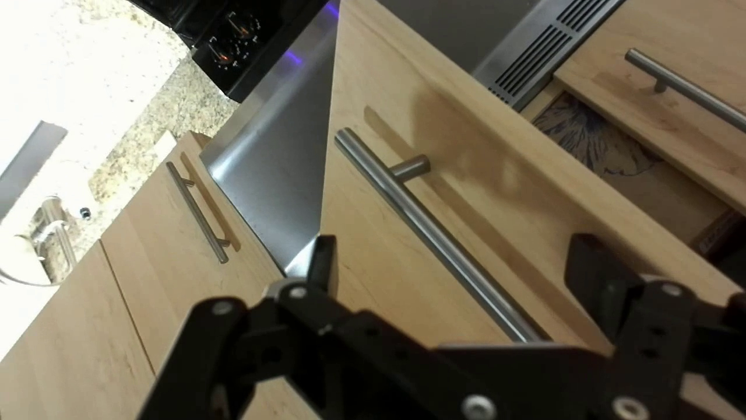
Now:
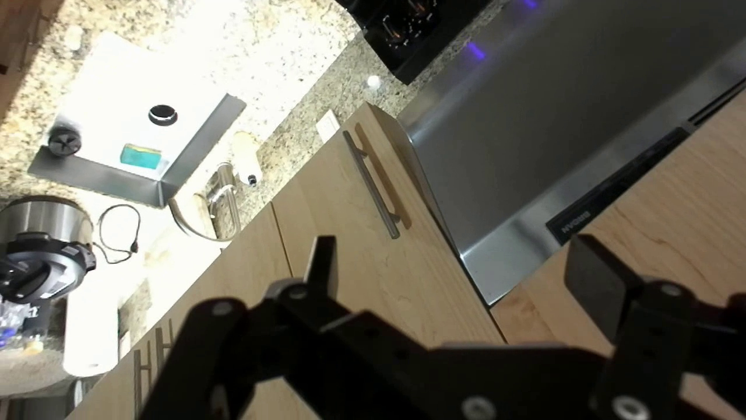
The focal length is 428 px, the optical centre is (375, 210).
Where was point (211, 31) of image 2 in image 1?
[8, 54]
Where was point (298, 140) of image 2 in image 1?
[136, 164]
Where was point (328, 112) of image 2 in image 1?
[166, 133]
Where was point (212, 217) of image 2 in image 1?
[41, 259]
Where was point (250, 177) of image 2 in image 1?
[83, 210]
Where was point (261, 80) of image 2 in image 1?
[82, 103]
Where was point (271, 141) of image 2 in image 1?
[105, 167]
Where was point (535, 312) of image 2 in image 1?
hidden
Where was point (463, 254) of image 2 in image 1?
[286, 269]
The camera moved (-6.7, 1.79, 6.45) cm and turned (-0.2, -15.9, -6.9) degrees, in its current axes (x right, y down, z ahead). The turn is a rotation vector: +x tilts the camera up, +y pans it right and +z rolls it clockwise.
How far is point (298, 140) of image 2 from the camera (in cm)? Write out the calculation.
Same point in image 1: (136, 164)
Lens distortion: small
Corrected for the turn = (136, 164) rotated by (0.2, 15.9, 6.9) degrees = (280, 148)
Shift in x = 280 - 298 = -18 px
Pixels from centre = 280 - 375 = -95 px
Depth = (focal length * move right - pixels from centre * move ahead) / shift = (428 * (-6.7) - (-95) * 6.45) / (-18) = (-2867.6 - (-612.75)) / (-18) = -2254.85 / (-18) = 125.3 cm
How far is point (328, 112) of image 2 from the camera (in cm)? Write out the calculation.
Same point in image 1: (166, 133)
Lens distortion: small
Corrected for the turn = (166, 133) rotated by (0.2, 15.9, 6.9) degrees = (308, 122)
Shift in x = 308 - 328 = -20 px
Pixels from centre = 308 - 375 = -67 px
Depth = (focal length * move right - pixels from centre * move ahead) / shift = (428 * (-6.7) - (-67) * 6.45) / (-20) = (-2867.6 - (-432.15)) / (-20) = -2435.45 / (-20) = 121.8 cm
